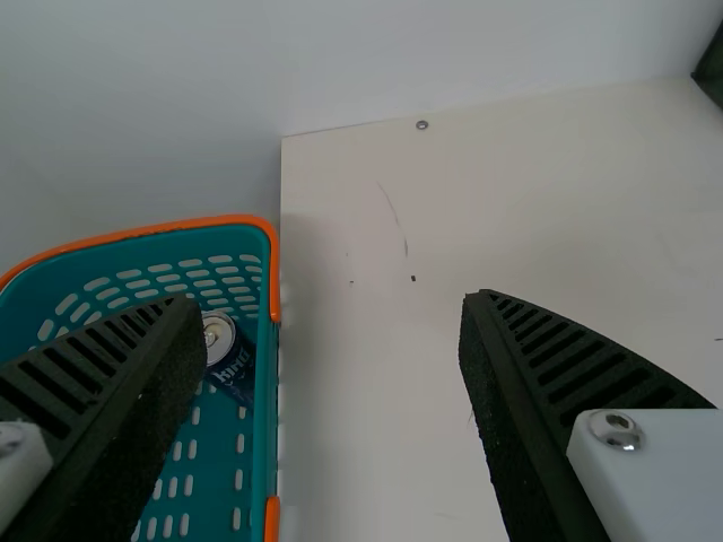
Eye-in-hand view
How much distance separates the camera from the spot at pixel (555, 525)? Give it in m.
0.062

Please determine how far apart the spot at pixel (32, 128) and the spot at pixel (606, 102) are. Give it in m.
0.649

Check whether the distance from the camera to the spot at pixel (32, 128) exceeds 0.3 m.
Yes

